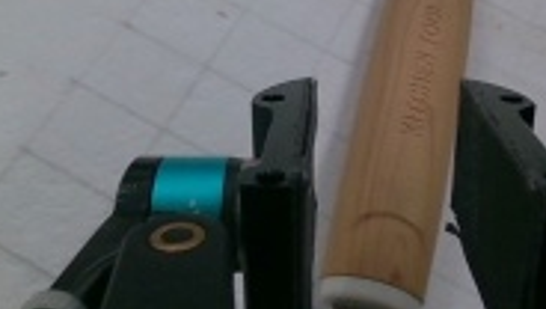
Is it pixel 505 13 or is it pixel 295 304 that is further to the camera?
pixel 505 13

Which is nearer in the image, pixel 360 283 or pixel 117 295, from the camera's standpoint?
pixel 117 295

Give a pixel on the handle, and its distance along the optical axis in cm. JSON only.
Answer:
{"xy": [422, 46], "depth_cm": 15.4}

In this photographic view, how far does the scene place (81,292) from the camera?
0.227 feet

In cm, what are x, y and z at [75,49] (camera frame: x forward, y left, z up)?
(16.1, 4.8, 2.6)

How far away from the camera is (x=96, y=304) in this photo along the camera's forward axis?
2.71 inches

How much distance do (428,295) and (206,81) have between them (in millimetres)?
73

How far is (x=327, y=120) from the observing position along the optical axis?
0.159 metres

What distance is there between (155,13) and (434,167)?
0.267 ft

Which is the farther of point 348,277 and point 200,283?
point 348,277

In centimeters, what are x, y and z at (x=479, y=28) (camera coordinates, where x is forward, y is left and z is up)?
(17.4, -5.8, 3.5)

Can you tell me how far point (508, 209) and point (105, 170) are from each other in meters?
0.098

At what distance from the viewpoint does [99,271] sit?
0.072m

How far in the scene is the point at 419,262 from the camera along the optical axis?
0.430ft

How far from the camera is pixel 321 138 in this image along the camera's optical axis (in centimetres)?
15.7

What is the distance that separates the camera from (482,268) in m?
0.087

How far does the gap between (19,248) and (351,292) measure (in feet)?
0.238

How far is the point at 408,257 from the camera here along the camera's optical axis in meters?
0.127
